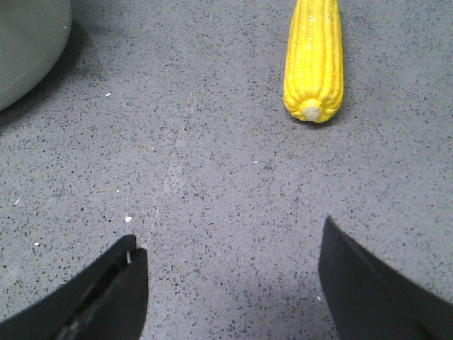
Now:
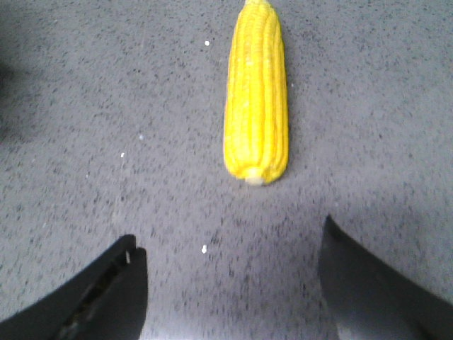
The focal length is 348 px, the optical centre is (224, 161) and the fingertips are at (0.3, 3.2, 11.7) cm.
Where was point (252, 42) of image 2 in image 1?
[314, 6]
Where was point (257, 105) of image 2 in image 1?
[319, 48]
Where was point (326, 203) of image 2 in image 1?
[374, 146]
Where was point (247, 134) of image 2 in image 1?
[309, 68]
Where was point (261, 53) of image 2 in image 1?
[323, 14]
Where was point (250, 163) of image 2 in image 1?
[310, 93]
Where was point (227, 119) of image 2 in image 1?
[289, 62]
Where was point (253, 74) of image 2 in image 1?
[316, 27]
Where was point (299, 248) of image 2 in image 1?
[347, 179]
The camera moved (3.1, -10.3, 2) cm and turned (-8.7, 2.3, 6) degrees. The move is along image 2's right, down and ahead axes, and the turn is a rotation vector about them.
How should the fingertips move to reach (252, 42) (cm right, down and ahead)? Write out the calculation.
Same point in image 1: (314, 6)
Lens distortion: small
With the camera's turn undone = (314, 6) rotated by (8.7, -2.3, -6) degrees = (286, -69)
Disparity in y = -69 − 42 = -111 px
Pixels from centre = -69 − 161 = -230 px
Depth = (focal length × move down − pixels from centre × move ahead) ÷ disparity = (348 × (-10.3) − (-230) × 2) ÷ (-111) = (-3584.4 − (-460)) ÷ (-111) = -3124.4 ÷ (-111) = 28.1 cm
Right of the camera = (x − centre x) × depth ÷ focal length = (252 − 224) × 28.1 ÷ 348 = 2.3 cm
Down from the camera = (y − centre y) × depth ÷ focal length = (42 − 161) × 28.1 ÷ 348 = -9.6 cm
From the fingertips = (right, down, depth) − fingertips = (2.3, -9.6, 28.1) − (0.3, 3.2, 11.7) = (2.0, -12.8, 16.4) cm
Is that point where the fingertips would close? no
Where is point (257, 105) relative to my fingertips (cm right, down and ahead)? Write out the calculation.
Same point in image 1: (319, 48)
Lens distortion: small
With the camera's turn undone = (319, 48) rotated by (8.7, -2.3, -6) degrees = (294, -22)
Disparity in y = -22 − 105 = -127 px
Pixels from centre = -22 − 161 = -183 px
Depth = (focal length × move down − pixels from centre × move ahead) ÷ disparity = (348 × (-10.3) − (-183) × 2) ÷ (-127) = (-3584.4 − (-366)) ÷ (-127) = -3218.4 ÷ (-127) = 25.3 cm
Right of the camera = (x − centre x) × depth ÷ focal length = (257 − 224) × 25.3 ÷ 348 = 2.4 cm
Down from the camera = (y − centre y) × depth ÷ focal length = (105 − 161) × 25.3 ÷ 348 = -4.1 cm
From the fingertips = (right, down, depth) − fingertips = (2.4, -4.1, 25.3) − (0.3, 3.2, 11.7) = (2.1, -7.3, 13.6) cm
Is that point where the fingertips would close? no
